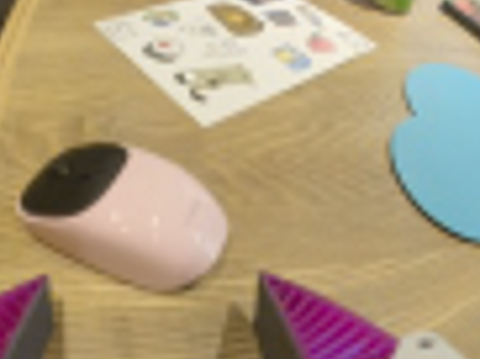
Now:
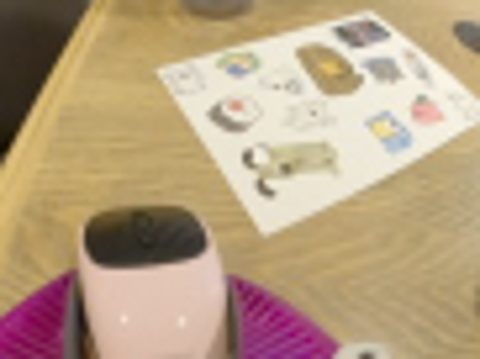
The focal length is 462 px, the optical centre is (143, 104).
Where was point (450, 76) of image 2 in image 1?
[338, 22]
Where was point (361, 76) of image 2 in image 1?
[263, 22]
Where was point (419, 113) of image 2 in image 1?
[314, 45]
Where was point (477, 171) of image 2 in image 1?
[370, 83]
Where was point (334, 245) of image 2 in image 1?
[261, 131]
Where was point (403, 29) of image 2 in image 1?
out of view
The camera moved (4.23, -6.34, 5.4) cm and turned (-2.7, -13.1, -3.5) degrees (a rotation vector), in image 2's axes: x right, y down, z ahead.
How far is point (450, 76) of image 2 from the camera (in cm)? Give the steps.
In image 1: (338, 22)
Lens distortion: too large to triangulate
Depth: about 31.3 cm
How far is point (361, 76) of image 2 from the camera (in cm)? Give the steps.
In image 1: (263, 22)
Lens distortion: too large to triangulate
Depth: about 31.9 cm
